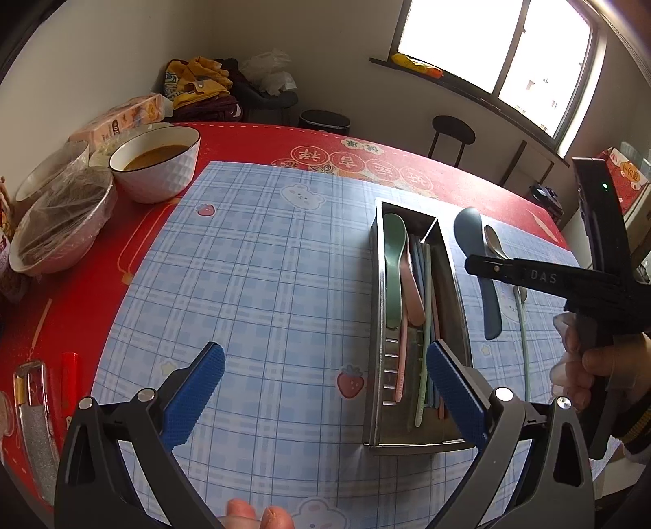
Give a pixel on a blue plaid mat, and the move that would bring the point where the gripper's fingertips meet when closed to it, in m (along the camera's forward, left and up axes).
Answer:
[260, 268], offset (0.130, 0.067, 0.037)

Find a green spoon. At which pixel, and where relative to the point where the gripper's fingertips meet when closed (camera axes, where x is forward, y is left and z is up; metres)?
[393,268], offset (0.132, -0.075, 0.037)

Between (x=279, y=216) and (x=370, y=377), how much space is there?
221 mm

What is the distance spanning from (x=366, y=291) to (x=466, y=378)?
7.54 inches

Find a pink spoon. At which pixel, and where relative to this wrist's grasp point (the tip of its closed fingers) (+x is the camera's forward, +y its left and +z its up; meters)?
(413,296), offset (0.120, -0.095, 0.007)

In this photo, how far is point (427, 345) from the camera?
0.227 m

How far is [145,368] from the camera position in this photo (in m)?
0.170

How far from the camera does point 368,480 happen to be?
0.484 ft

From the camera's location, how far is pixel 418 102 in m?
0.979

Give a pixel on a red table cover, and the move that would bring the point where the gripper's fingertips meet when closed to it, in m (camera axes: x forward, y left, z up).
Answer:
(252, 142), offset (0.312, 0.142, 0.291)

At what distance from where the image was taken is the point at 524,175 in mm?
1180

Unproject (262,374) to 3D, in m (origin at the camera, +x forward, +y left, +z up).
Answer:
(0.193, 0.051, -0.088)

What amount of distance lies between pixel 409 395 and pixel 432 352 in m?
0.129

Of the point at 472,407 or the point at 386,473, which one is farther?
the point at 386,473

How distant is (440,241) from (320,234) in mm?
153

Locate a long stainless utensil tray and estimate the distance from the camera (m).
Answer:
(378, 325), 0.198 m

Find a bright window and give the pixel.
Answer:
[492, 44]

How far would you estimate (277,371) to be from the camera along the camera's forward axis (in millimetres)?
197

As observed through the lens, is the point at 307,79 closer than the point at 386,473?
No

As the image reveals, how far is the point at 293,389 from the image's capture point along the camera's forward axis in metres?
0.190

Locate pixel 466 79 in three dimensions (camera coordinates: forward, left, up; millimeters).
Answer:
(924, -809, 1080)

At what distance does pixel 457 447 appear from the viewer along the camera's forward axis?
0.451ft

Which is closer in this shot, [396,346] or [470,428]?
[470,428]
